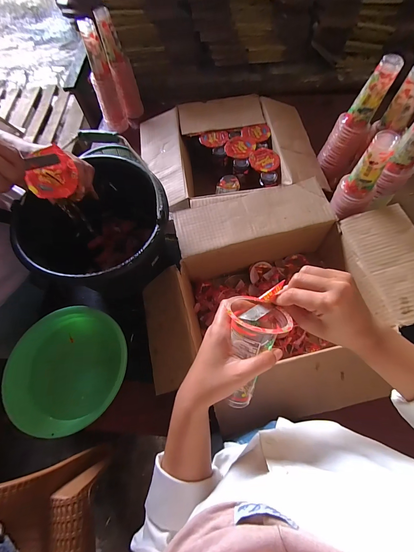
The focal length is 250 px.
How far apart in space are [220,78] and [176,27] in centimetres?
19.5

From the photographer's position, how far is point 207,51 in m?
0.846

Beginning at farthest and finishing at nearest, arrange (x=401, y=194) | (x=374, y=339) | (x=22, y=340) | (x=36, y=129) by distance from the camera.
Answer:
(x=36, y=129)
(x=401, y=194)
(x=22, y=340)
(x=374, y=339)

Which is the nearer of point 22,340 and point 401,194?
point 22,340

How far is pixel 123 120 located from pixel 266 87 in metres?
0.502

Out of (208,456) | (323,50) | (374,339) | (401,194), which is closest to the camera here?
(374,339)

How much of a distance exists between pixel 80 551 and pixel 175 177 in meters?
1.059

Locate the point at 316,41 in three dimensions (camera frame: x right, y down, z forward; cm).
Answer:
(34.9, -75.0, 81.1)

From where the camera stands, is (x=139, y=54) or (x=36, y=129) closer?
(x=139, y=54)

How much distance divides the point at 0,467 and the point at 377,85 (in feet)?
5.849

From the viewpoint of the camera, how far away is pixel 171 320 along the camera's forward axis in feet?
1.616

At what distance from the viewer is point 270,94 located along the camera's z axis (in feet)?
2.841

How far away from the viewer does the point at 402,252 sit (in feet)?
1.538

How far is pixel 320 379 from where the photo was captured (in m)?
0.423

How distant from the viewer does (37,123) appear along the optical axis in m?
1.877

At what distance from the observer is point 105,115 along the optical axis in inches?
32.58

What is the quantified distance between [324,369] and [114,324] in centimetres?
39.3

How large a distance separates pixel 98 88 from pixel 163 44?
0.922 feet

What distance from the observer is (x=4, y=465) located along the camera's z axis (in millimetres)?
1081

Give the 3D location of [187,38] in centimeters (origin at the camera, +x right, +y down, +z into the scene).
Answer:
(-6.4, -78.0, 83.4)

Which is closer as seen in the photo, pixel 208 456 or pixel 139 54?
pixel 208 456

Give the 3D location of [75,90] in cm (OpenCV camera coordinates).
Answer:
(-47.8, -67.4, 92.3)

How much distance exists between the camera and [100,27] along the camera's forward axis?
2.270 ft
